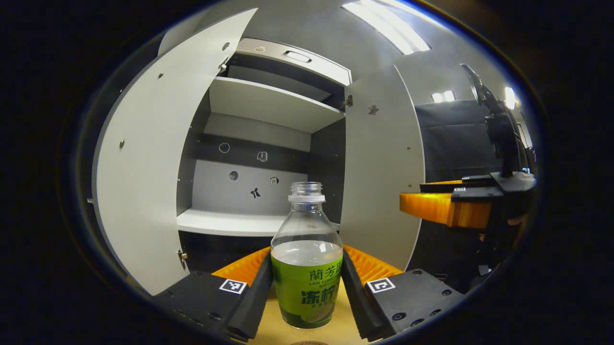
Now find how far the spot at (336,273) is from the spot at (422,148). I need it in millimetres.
About 332 millimetres
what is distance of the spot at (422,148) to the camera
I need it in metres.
About 0.270 metres
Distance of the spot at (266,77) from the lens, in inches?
About 19.9 inches
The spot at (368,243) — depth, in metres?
About 0.363 metres
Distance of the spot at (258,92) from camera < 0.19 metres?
No
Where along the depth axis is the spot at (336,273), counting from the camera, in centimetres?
About 10.6 centimetres
